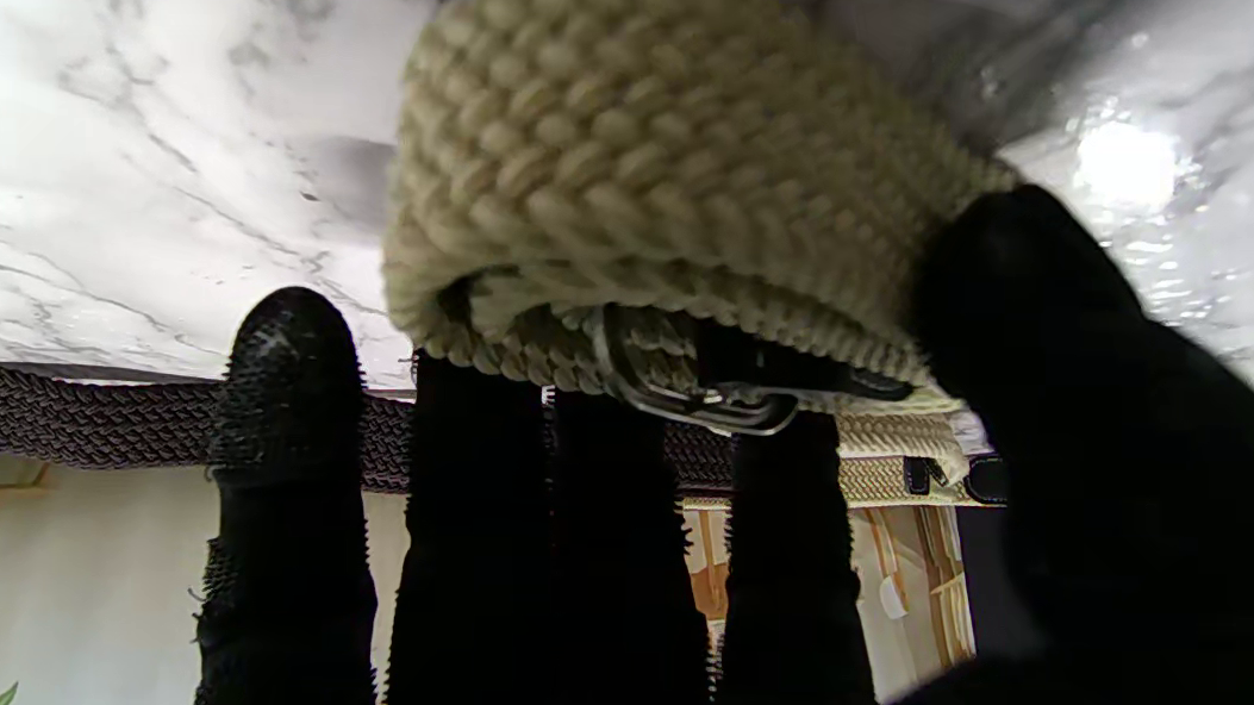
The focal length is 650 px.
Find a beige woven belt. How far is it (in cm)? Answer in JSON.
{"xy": [677, 176], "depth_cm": 6.0}
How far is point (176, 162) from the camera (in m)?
0.102
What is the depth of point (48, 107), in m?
0.089
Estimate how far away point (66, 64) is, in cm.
8.1
